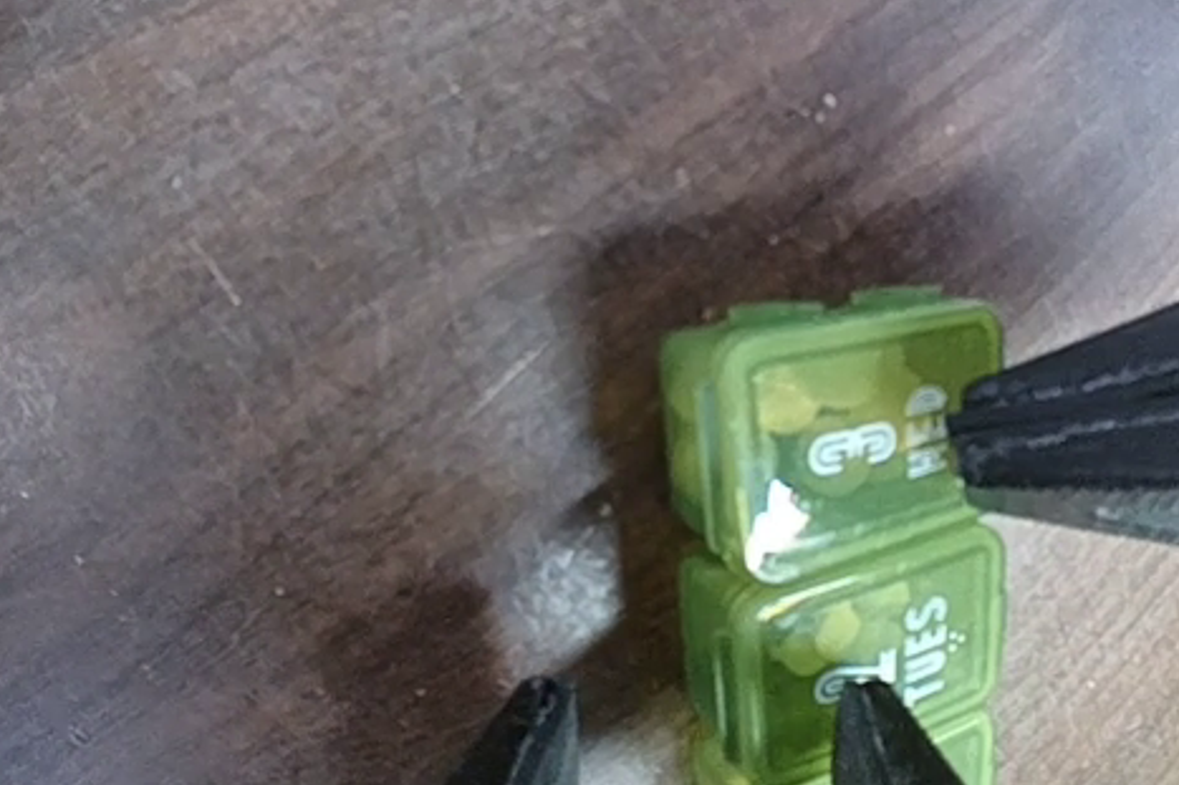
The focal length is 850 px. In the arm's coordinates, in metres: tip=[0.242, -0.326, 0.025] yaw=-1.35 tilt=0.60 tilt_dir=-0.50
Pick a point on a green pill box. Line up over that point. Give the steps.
Green pill box: pixel (811, 458)
Going straight down, the gripper lands at: (705, 719)
Error right in the image ≈ 0.010 m
Error up in the image ≈ 0.034 m
Image right, in the arm's axes = (cos(yaw), sin(yaw)) = (cos(-1.35), sin(-1.35)) = (0.219, -0.976)
Image up, in the arm's axes = (-sin(yaw), cos(yaw)) = (0.976, 0.219)
Move = error right × image right + error up × image up = 0.010 × (0.219, -0.976) + 0.034 × (0.976, 0.219) = (0.035, -0.002) m
Goal = tip + move = (0.242, -0.326) + (0.035, -0.002) = (0.277, -0.328) m
Distance to move = √(0.035² + (-0.002)²) = 0.035 m
Already lined up (within 0.02 m)? 0.035 ≥ 0.02, so no
